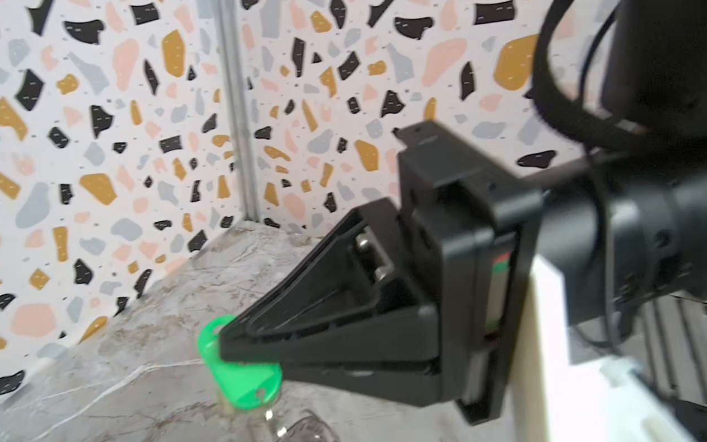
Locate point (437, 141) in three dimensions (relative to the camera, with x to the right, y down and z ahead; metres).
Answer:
(0.026, -0.023, 0.138)

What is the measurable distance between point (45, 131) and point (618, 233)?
23.59 inches

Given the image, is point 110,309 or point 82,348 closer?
point 82,348

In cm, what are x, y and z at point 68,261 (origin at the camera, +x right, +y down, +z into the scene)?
(-42.9, 5.4, 49.7)

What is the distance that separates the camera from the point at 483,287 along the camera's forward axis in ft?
0.379

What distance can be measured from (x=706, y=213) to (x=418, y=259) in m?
0.095

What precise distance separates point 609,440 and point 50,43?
2.083 ft

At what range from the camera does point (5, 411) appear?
1.306 feet

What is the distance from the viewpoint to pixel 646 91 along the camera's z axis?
0.144 m

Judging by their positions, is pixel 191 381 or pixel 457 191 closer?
pixel 457 191

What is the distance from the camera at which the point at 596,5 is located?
1.895 feet

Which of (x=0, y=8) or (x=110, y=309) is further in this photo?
(x=110, y=309)

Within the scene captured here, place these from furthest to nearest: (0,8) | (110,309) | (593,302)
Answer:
1. (110,309)
2. (0,8)
3. (593,302)

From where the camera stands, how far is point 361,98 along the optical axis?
719mm

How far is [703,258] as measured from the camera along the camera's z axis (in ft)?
0.495

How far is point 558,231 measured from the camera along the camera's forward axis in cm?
13.9

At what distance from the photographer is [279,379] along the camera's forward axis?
4.97 inches

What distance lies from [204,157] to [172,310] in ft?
1.012

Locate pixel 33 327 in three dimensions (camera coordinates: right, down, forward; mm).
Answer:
(-461, 141, 454)

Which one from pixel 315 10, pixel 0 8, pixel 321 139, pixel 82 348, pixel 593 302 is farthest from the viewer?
pixel 321 139

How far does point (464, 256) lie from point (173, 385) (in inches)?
18.68

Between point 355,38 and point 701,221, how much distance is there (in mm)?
616

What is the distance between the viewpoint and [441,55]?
0.653 metres
